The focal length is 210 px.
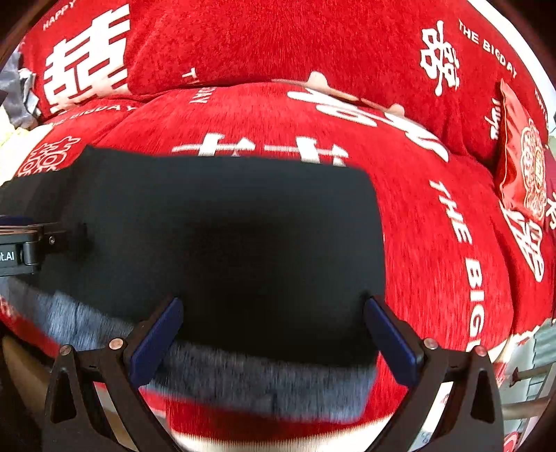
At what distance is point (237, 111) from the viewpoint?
27.9 cm

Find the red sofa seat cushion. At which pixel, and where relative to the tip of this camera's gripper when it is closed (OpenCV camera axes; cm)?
(434, 243), offset (17.3, -2.9, 5.2)

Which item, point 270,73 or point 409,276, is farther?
point 270,73

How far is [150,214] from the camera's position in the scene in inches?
5.37

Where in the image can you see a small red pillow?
(521, 163)

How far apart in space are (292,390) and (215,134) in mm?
261

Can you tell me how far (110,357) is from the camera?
0.053 metres

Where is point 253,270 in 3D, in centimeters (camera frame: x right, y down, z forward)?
(-1.1, 2.0, 12.3)

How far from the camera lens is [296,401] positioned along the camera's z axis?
3.61 inches

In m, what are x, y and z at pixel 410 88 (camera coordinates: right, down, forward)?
(0.301, -0.323, 0.306)

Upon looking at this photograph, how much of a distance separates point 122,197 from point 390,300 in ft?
0.768

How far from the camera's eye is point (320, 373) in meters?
0.099

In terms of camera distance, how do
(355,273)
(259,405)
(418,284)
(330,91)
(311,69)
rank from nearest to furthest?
1. (259,405)
2. (355,273)
3. (418,284)
4. (311,69)
5. (330,91)

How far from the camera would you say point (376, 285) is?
12.3 centimetres

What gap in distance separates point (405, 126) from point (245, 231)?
472mm

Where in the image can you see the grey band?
(264, 379)

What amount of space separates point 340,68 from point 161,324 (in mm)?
473

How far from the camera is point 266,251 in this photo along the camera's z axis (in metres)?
0.129

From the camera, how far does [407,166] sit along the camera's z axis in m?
0.252

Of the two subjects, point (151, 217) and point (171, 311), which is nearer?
point (171, 311)
